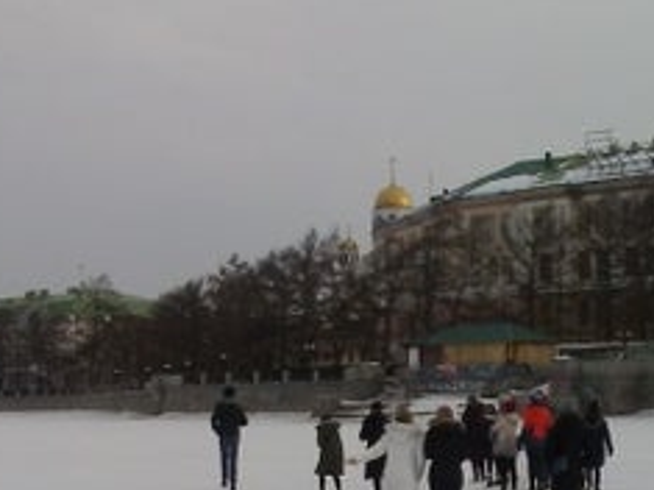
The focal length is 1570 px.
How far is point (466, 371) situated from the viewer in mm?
78893

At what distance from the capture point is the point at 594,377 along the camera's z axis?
68956 millimetres

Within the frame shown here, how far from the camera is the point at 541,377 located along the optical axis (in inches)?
2942

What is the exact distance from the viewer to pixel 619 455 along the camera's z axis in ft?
122

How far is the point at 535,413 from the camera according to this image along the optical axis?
2705 cm

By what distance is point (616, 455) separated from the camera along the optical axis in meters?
37.2
